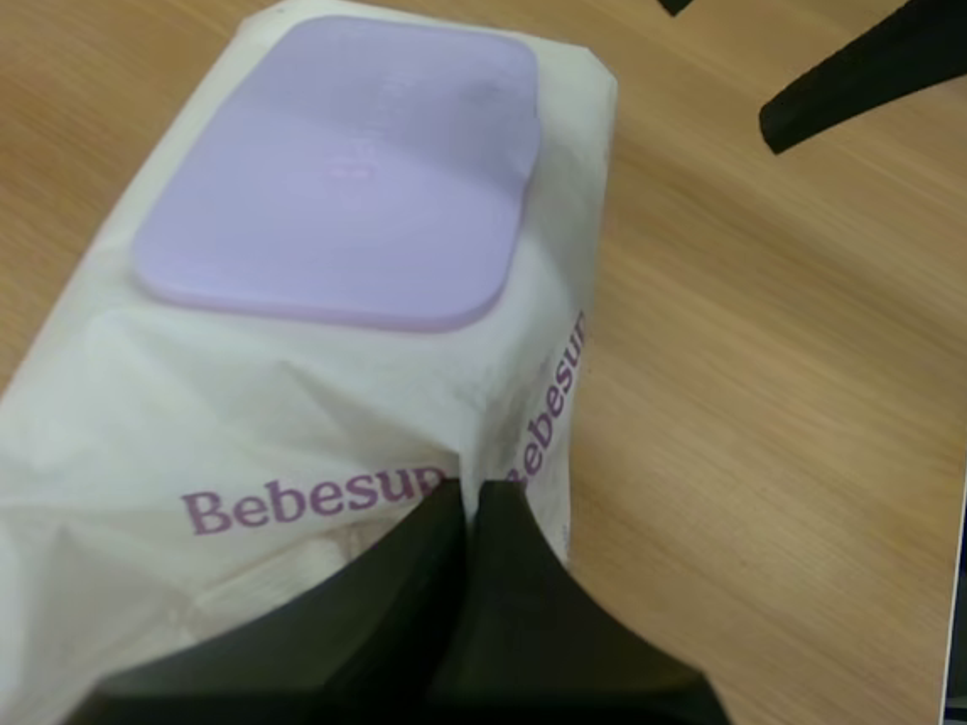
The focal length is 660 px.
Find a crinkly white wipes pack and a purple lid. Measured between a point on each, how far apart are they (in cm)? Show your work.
Crinkly white wipes pack: pixel (199, 461), depth ≈ 11.7 cm
Purple lid: pixel (350, 191), depth ≈ 14.1 cm
Difference in the image plane ≈ 5.7 cm
Depth difference = 14.1 - 11.7 = 2.4 cm
Total distance = √(difference in the image plane² + depth difference²) = √(5.7² + 2.4²) = 6.2 cm
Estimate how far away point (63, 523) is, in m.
0.115
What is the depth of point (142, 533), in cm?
11.8
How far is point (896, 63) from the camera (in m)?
0.121
